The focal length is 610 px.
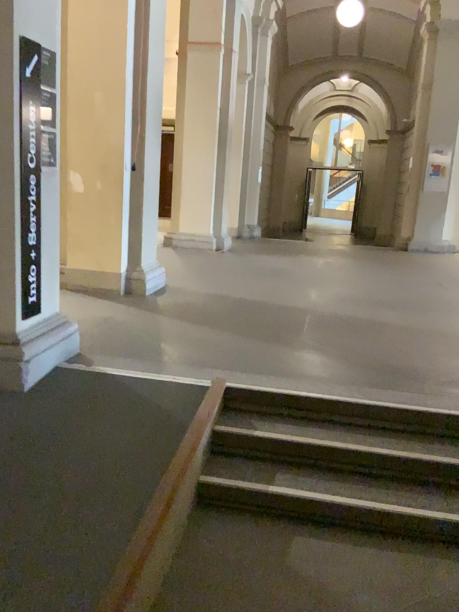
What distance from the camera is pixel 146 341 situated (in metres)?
4.30

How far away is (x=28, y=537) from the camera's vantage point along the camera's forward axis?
7.10 feet

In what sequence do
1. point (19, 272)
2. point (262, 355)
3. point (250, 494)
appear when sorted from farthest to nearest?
1. point (262, 355)
2. point (19, 272)
3. point (250, 494)

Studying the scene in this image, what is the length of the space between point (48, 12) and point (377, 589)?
126 inches

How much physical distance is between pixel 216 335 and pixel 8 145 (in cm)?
202

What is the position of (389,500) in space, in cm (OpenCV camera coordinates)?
(77, 93, 297)

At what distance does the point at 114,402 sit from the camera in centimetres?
326

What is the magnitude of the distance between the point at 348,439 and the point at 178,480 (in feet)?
3.48

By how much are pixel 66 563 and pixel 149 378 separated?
1.59 m

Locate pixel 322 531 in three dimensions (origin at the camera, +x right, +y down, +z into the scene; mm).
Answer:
(431, 1043, 2847)

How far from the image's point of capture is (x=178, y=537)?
2.66 metres

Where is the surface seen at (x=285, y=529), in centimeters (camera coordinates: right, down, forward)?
(26, 103, 284)

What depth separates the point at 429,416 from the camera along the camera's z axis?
3404mm

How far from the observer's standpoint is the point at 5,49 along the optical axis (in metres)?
3.10

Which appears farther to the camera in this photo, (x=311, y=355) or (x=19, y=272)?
(x=311, y=355)

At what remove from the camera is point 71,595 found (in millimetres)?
1923

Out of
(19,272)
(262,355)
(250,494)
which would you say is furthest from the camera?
(262,355)

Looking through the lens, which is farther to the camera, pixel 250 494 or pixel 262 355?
pixel 262 355

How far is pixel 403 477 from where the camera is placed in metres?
3.15

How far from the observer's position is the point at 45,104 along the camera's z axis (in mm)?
3397

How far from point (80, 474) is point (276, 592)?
36.4 inches

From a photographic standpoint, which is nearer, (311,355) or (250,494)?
(250,494)

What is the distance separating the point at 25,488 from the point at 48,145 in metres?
1.95
